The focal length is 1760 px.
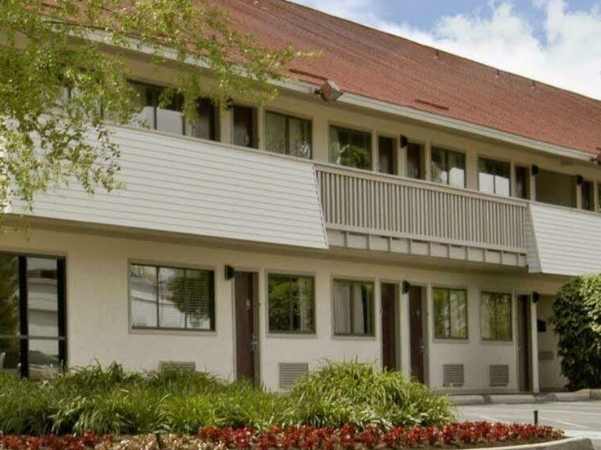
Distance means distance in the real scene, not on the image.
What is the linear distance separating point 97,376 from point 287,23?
683 inches

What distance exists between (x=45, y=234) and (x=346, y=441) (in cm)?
848

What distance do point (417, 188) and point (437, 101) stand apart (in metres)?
3.96

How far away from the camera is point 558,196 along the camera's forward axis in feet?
138

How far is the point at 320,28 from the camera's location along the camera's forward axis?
38917mm

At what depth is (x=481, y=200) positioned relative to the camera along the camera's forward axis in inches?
1368

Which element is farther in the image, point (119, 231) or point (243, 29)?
point (243, 29)

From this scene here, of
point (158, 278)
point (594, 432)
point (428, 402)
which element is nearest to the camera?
point (428, 402)

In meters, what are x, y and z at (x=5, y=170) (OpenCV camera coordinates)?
(-3.05, -0.56, 18.05)

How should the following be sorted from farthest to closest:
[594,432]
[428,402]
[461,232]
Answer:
[461,232], [594,432], [428,402]

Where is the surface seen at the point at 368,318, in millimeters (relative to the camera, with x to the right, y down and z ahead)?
(1271, 1750, 33604)

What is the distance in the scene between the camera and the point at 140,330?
27.0 m

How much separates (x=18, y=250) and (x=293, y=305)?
24.5 ft

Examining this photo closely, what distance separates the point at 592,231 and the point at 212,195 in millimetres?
14294

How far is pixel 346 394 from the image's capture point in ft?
64.6

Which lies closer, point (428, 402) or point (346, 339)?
point (428, 402)

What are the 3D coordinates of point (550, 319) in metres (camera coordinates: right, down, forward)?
(5.38, 2.04, 39.10)

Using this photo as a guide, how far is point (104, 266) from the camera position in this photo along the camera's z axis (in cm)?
2639

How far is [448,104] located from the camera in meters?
36.4

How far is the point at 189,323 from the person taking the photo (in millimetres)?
28303

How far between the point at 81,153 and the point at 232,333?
343 inches

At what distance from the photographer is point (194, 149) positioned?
26.1 metres

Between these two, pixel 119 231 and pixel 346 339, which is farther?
pixel 346 339
